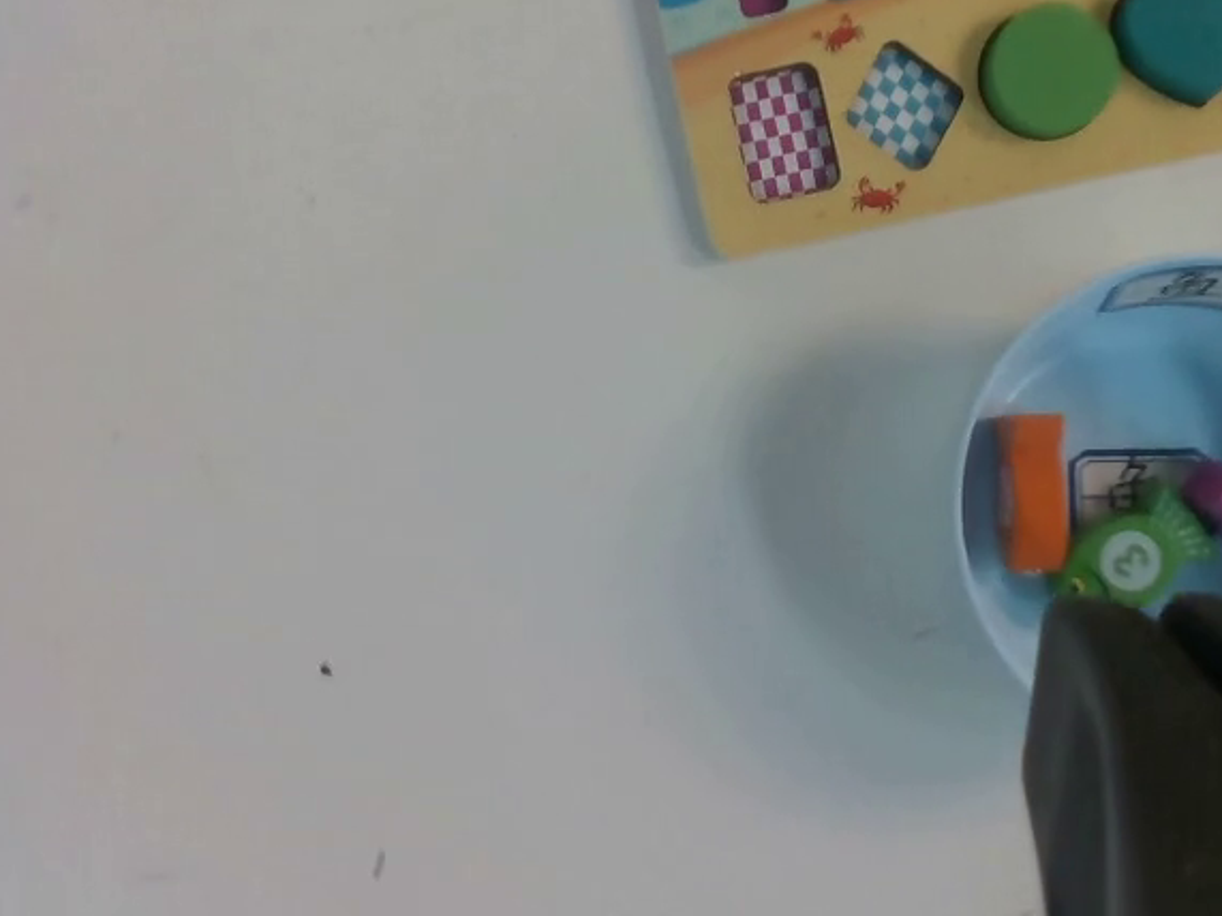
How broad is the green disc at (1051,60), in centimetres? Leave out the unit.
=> 3.7
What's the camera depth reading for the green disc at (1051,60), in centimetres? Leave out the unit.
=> 34.7
